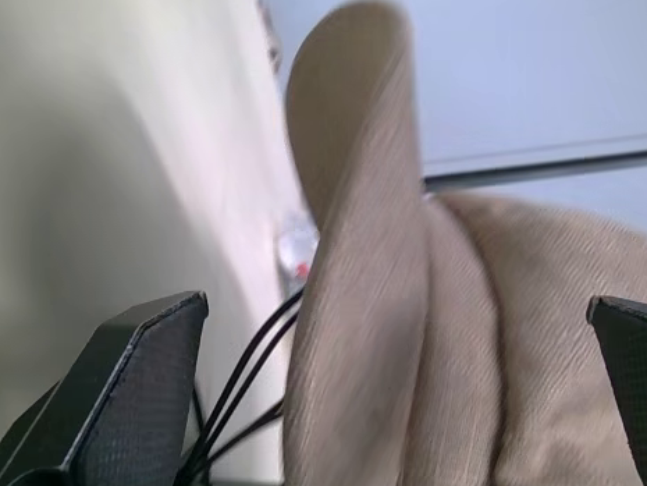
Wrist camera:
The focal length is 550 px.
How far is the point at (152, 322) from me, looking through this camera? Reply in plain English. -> Maybe 7.9 cm.
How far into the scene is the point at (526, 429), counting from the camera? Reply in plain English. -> 12.9 cm.
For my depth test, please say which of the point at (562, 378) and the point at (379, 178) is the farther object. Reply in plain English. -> Probably the point at (562, 378).
